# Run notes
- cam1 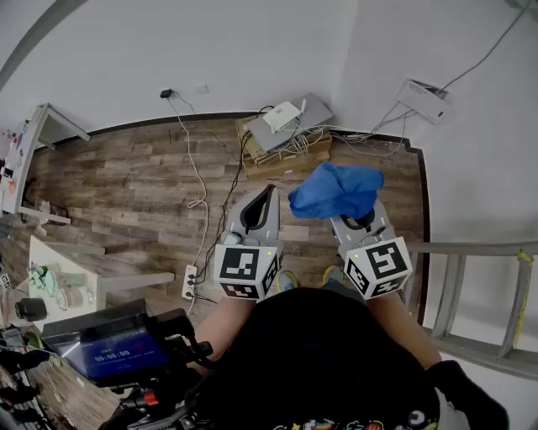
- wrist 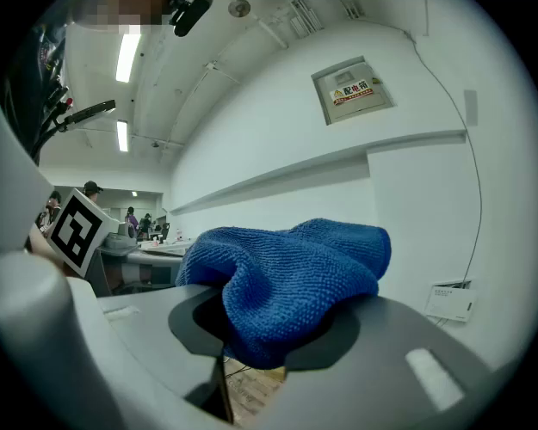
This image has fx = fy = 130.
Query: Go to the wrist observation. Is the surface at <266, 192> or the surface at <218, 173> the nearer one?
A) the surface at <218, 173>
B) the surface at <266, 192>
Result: B
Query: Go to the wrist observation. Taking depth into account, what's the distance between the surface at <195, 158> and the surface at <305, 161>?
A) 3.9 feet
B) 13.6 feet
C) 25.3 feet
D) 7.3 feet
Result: D
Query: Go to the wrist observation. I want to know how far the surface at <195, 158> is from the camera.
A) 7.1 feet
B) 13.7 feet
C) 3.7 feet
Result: A
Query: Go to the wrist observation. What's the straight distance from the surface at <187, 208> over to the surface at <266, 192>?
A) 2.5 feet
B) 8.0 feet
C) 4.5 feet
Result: B
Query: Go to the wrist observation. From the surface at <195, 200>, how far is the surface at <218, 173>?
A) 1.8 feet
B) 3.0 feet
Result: B
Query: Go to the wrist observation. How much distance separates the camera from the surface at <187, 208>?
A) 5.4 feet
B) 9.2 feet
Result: B
